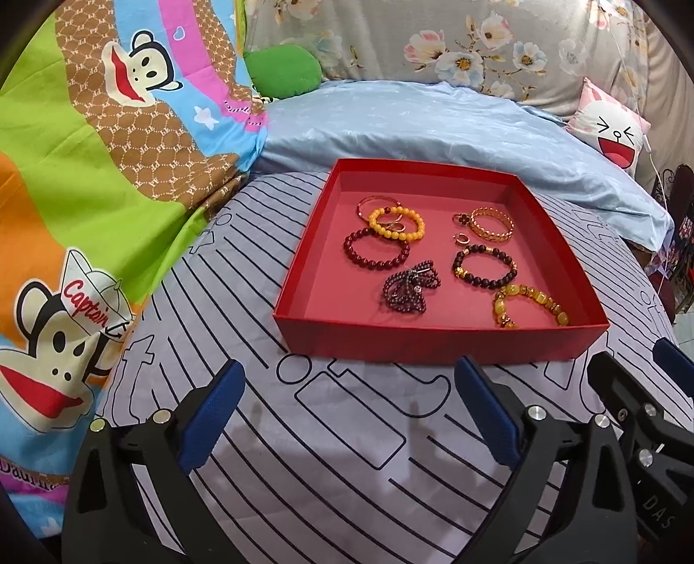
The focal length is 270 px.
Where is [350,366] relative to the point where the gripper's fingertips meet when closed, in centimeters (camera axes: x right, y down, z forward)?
(0.2, 2.4, 4.8)

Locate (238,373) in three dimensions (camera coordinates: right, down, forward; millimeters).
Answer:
(-44, 37, 99)

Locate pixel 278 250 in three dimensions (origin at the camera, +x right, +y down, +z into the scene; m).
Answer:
(-0.071, -0.032, 0.266)

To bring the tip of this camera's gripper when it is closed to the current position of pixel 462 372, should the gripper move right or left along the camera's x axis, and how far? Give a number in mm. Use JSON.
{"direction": "right", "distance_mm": 49}

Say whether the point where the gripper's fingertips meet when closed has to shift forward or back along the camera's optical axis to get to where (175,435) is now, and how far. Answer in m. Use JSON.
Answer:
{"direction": "back", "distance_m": 0.075}

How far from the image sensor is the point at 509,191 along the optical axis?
0.29m

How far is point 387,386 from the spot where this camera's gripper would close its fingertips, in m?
0.06

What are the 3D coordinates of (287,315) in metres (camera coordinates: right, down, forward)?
(-0.039, 0.022, 0.169)

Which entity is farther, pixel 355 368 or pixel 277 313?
pixel 355 368

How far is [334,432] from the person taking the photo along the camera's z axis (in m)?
0.15

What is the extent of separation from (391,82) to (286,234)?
100.5 cm

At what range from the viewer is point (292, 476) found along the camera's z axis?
0.13 meters

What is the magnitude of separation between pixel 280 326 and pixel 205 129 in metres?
0.42

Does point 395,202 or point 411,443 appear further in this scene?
point 395,202

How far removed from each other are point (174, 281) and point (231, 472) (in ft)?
0.67

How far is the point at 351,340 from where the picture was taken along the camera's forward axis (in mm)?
161

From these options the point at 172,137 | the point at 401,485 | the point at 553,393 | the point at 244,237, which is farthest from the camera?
the point at 172,137

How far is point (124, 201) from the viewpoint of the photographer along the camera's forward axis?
249mm

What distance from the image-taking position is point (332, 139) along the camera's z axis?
42.6cm

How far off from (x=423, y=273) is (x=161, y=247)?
1.019 feet

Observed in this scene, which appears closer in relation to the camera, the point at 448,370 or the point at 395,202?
the point at 448,370

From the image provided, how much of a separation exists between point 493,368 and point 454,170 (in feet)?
0.79

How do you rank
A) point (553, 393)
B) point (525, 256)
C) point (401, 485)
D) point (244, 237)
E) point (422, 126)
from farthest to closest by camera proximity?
1. point (422, 126)
2. point (244, 237)
3. point (525, 256)
4. point (553, 393)
5. point (401, 485)

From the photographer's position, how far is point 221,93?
17.66 inches

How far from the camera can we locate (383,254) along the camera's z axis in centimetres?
25.3

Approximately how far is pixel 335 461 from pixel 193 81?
660 mm

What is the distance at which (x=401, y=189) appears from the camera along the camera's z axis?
0.32m
